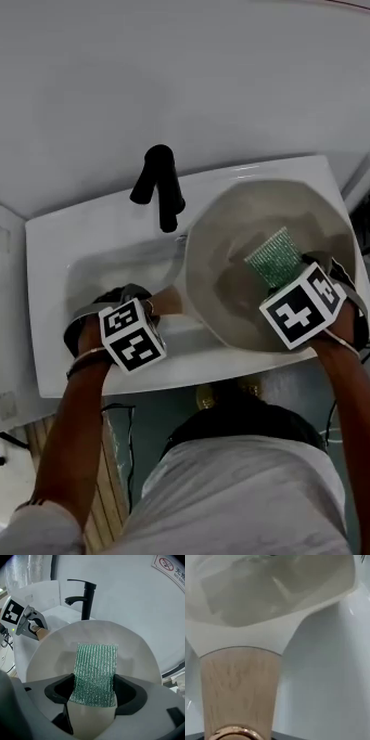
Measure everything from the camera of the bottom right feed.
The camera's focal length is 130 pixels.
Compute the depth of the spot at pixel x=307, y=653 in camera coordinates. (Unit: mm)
180 mm.
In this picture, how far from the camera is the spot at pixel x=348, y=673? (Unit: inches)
6 in.
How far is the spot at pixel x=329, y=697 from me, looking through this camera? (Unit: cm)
15 cm.
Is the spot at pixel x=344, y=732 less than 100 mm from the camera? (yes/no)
No.
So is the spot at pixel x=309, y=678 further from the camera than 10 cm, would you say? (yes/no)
Yes.
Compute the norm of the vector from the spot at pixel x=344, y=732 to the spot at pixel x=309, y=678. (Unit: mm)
73 mm.
